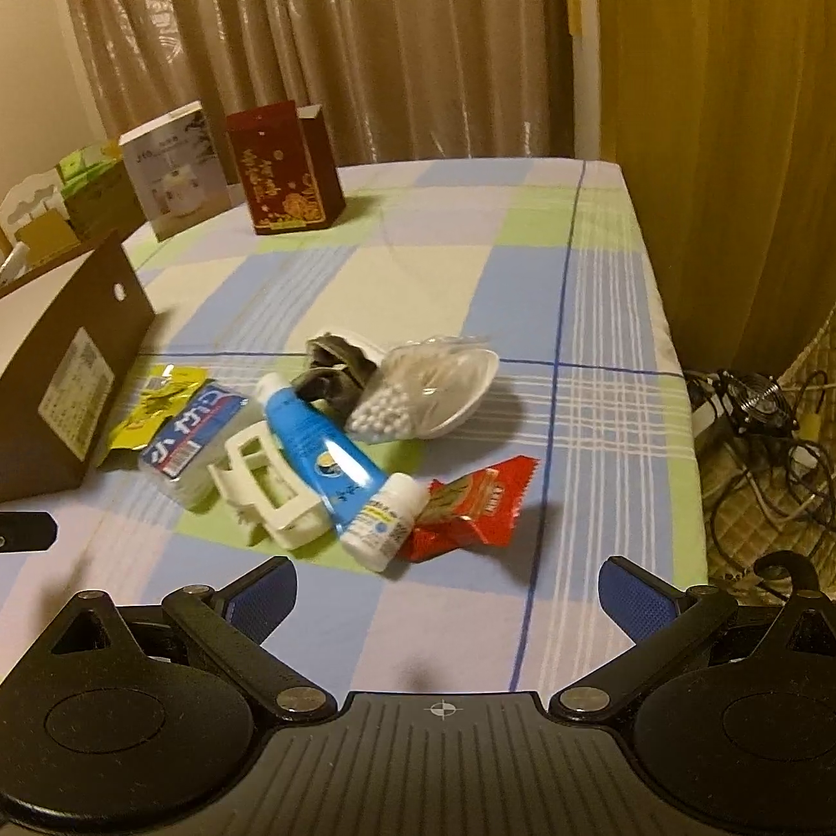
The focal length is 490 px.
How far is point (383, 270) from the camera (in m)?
0.445
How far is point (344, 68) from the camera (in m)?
1.181
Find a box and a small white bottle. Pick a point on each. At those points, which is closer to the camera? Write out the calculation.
Box: at (280, 143), depth ≈ 44.2 cm
Small white bottle: at (384, 523), depth ≈ 23.9 cm
Depths: 23.9 < 44.2
Closer to the camera: small white bottle
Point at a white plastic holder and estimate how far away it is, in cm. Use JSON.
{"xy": [298, 520], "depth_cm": 24.8}
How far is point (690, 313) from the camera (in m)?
0.764
